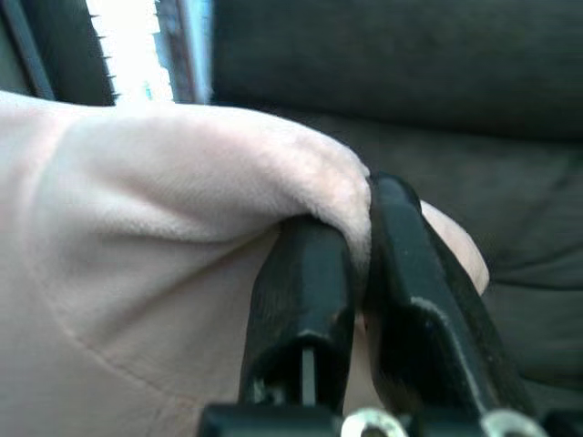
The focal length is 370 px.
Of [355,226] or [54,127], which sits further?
[54,127]

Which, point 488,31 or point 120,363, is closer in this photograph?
point 120,363

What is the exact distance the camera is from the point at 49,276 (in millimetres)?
87

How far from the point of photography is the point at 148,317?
0.085 m

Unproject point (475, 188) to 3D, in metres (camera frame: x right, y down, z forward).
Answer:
(0.251, -0.030, 0.502)

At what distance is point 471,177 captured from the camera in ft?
1.651

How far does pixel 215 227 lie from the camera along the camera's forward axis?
0.072 metres

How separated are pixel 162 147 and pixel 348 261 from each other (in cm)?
4.3

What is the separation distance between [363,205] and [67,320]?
0.241ft

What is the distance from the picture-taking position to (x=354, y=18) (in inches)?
19.81

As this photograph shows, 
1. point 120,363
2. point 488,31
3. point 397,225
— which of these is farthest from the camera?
point 488,31

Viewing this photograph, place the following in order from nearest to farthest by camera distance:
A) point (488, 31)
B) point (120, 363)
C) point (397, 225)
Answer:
point (397, 225) → point (120, 363) → point (488, 31)

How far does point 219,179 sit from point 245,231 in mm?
12

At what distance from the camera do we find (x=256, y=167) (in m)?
0.065

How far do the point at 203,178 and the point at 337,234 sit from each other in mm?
27

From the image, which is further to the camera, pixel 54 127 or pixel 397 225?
pixel 54 127

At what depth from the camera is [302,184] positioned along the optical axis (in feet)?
0.212

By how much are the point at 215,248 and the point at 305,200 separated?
0.92 inches

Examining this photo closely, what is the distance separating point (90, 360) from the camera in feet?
0.288

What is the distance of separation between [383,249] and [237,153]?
0.101 feet

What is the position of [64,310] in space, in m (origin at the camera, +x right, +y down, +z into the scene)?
(-0.054, 0.024, 0.086)

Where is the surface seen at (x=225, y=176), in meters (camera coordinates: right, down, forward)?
(-0.012, -0.006, 0.067)

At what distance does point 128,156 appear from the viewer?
7.7 cm
